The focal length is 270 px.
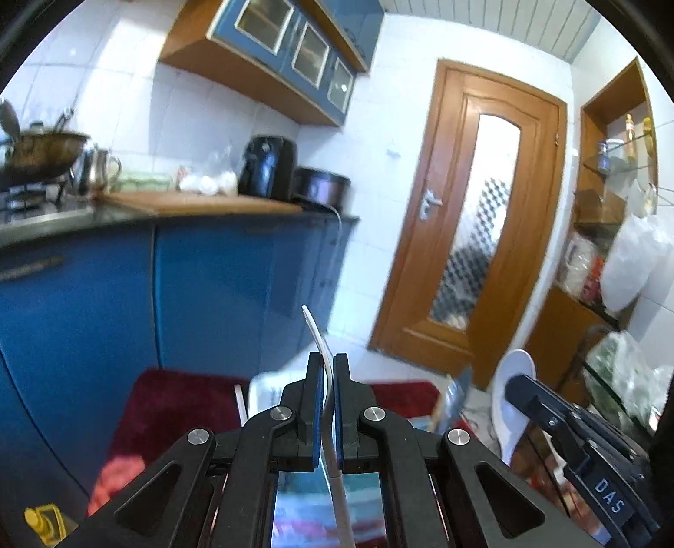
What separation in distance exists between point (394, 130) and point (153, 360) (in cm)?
159.2

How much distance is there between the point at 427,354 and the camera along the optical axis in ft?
5.119

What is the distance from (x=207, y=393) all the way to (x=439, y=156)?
1.526 metres

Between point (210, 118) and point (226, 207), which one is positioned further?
point (210, 118)

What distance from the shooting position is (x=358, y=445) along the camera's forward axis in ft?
0.216

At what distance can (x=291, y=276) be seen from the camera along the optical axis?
107.6 cm

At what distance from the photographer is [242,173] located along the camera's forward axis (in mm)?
1018

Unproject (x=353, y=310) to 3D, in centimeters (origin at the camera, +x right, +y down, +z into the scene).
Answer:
(10.7, 23.5, 170.1)

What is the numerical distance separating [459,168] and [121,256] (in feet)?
5.065

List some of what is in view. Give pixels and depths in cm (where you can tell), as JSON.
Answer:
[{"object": "pale wooden fork", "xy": [318, 340]}, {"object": "red floral cloth", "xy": [171, 402], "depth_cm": 31.1}, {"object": "light blue utensil box", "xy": [266, 391], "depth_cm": 31.1}]

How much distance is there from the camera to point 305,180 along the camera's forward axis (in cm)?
134.6

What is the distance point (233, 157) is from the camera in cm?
93.9

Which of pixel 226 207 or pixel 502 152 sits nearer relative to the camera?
pixel 226 207

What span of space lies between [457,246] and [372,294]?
59.2 centimetres

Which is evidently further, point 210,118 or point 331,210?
point 331,210

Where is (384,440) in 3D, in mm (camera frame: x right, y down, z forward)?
(14, 46, 63)

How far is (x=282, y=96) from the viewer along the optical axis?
106.5 centimetres

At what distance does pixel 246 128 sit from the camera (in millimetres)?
1175
